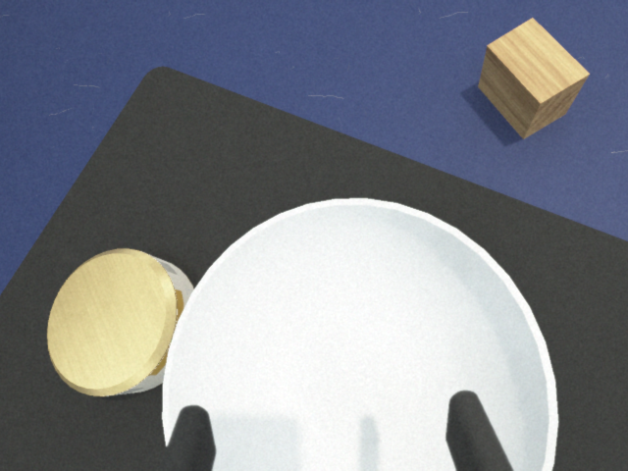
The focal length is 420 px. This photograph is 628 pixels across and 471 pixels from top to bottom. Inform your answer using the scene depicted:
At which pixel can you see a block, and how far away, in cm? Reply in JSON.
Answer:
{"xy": [530, 78], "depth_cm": 22.4}

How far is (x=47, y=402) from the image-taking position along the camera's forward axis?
27.9cm

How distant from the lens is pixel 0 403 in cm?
28.7

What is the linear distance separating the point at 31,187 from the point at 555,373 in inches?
15.07

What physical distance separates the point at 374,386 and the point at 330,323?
0.042 meters

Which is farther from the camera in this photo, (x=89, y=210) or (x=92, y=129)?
(x=92, y=129)

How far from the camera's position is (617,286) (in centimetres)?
21.9

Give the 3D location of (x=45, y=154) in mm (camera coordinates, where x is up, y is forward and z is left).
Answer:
(65, 343, 214)

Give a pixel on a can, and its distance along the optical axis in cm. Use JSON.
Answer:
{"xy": [117, 322], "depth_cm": 24.4}

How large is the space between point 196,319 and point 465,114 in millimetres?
205

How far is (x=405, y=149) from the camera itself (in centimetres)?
27.1

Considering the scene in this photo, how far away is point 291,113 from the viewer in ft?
0.983

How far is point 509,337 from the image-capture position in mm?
188

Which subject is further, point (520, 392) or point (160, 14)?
point (160, 14)

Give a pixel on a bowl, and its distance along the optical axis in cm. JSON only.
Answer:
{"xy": [358, 345], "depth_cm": 23.9}

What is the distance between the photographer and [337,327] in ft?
0.802

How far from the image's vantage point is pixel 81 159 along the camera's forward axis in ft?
1.092

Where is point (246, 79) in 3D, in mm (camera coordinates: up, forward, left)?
(117, 317, 50)

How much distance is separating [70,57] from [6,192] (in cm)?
12.7

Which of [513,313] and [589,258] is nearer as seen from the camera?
[513,313]
